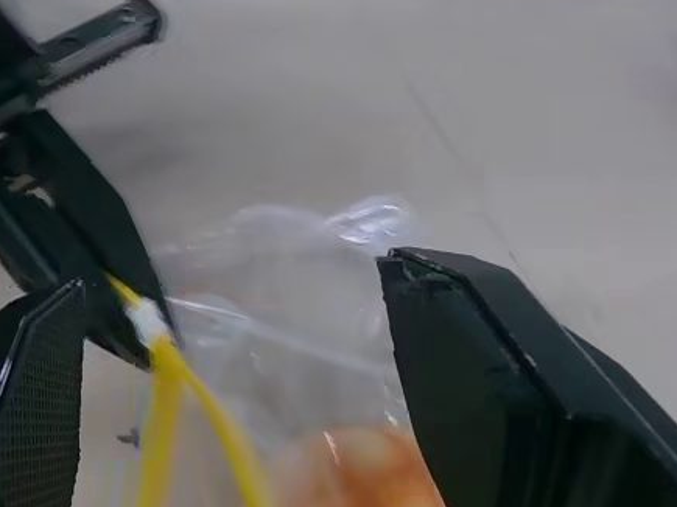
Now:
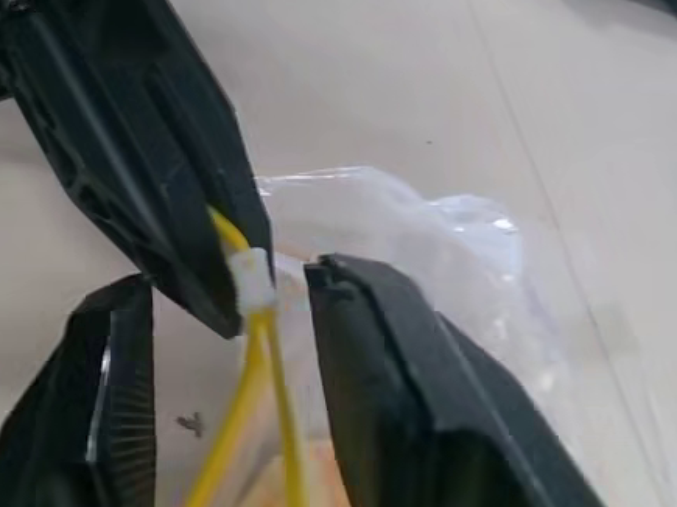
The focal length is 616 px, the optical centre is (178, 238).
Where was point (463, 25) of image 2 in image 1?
[350, 31]
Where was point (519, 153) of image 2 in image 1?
[425, 128]
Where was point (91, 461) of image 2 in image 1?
on the gripper
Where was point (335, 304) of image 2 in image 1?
on the gripper
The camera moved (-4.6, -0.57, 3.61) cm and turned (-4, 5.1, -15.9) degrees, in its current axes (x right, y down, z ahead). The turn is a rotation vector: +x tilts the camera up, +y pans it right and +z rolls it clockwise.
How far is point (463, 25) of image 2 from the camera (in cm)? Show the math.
In image 1: (350, 31)
Lens distortion: small
Without the rotation = (350, 31) rotated by (4, -5.1, 15.9) degrees = (352, 36)
Disparity in x = 352 - 463 = -111 px
Pixels from centre = 352 - 178 = 174 px
Depth = (focal length * move right - pixels from centre * move ahead) / disparity = (616 * (-4.6) - 174 * 3.61) / (-111) = (-2833.6 - 628.14) / (-111) = -3461.74 / (-111) = 31.2 cm
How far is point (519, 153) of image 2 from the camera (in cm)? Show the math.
In image 1: (425, 128)
Lens distortion: small
Without the rotation = (425, 128) rotated by (4, -5.1, 15.9) degrees = (392, 151)
Disparity in x = 392 - 519 = -127 px
Pixels from centre = 392 - 178 = 214 px
Depth = (focal length * move right - pixels from centre * move ahead) / disparity = (616 * (-4.6) - 214 * 3.61) / (-127) = (-2833.6 - 772.54) / (-127) = -3606.14 / (-127) = 28.4 cm
